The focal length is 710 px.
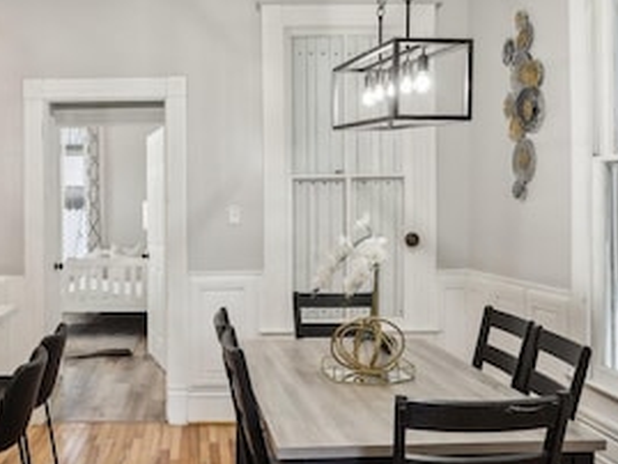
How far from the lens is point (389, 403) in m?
2.25

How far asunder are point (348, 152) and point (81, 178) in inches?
200

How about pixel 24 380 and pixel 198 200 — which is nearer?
pixel 24 380

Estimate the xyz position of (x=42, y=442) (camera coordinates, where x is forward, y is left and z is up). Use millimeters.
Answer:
(3921, 1539, -1217)

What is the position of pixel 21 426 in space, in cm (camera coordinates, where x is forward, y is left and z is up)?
(225, 96, -65)

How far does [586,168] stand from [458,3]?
1.71m

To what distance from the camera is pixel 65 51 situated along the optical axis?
423 cm

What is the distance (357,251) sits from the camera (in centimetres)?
259

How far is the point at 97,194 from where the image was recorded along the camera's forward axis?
8677 millimetres

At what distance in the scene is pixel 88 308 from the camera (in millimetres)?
7583

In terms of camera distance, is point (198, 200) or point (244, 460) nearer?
point (244, 460)

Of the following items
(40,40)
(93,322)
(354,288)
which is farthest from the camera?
(93,322)

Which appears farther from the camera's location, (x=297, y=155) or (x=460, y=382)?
(x=297, y=155)

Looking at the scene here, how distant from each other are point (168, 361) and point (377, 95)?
229 cm

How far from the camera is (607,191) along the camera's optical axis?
10.8 feet

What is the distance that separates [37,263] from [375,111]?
90.2 inches

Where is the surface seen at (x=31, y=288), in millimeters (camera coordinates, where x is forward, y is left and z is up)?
(4223, 1742, -356)

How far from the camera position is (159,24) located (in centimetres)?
431

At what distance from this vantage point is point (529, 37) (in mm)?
3754

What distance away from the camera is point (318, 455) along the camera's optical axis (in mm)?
1811

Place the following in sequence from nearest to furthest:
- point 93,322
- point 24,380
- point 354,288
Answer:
point 24,380, point 354,288, point 93,322

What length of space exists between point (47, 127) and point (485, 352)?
2899 mm

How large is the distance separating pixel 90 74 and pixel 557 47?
258 centimetres
